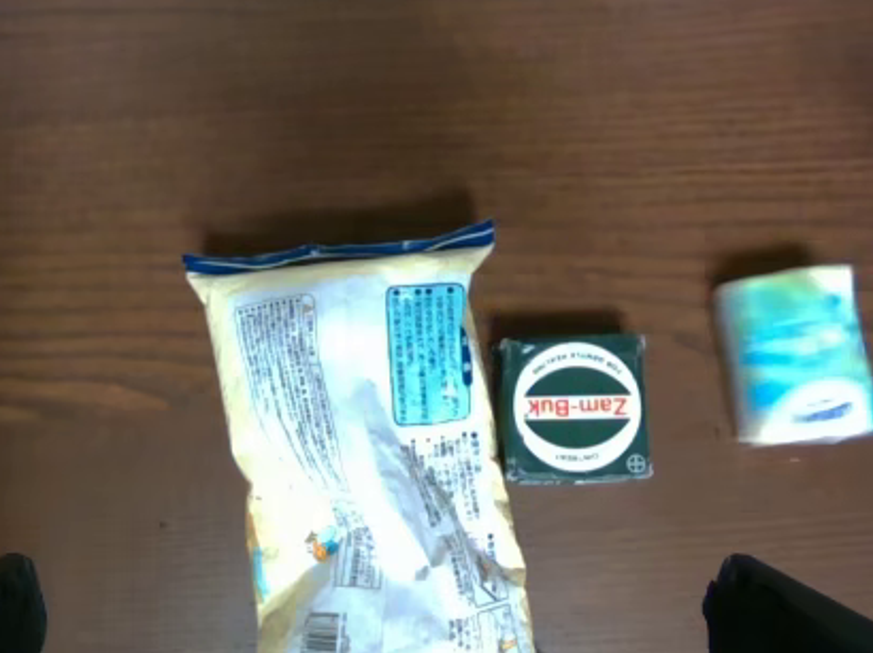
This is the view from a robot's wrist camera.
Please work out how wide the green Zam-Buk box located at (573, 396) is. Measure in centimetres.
That'd be about 6.2 centimetres.
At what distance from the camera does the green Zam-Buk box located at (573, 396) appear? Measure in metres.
Approximately 0.297 metres.
